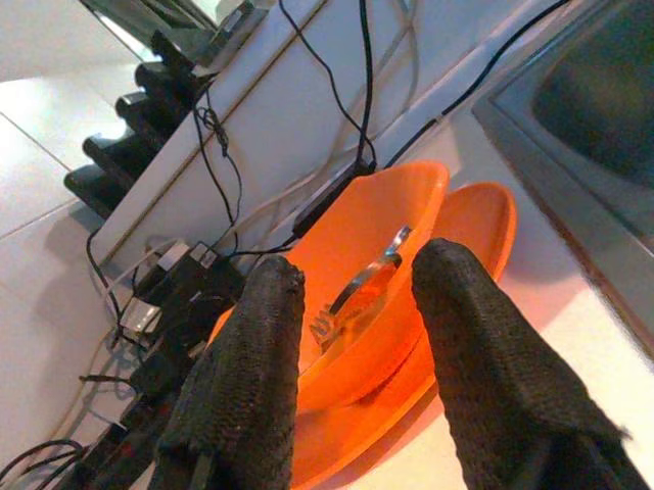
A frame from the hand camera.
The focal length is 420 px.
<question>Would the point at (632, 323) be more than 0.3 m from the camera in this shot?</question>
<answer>No</answer>
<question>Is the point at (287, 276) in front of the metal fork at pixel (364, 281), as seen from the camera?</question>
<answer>Yes</answer>
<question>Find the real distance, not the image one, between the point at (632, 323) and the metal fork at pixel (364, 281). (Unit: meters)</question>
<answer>About 0.099 m</answer>
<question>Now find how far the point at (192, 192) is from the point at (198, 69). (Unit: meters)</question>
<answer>About 0.199 m</answer>
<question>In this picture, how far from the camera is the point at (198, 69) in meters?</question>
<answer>About 0.495 m</answer>
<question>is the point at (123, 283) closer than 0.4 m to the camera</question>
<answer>No</answer>
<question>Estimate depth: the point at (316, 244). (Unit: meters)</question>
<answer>About 0.316 m</answer>
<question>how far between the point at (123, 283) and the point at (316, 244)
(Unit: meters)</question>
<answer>About 0.557 m</answer>
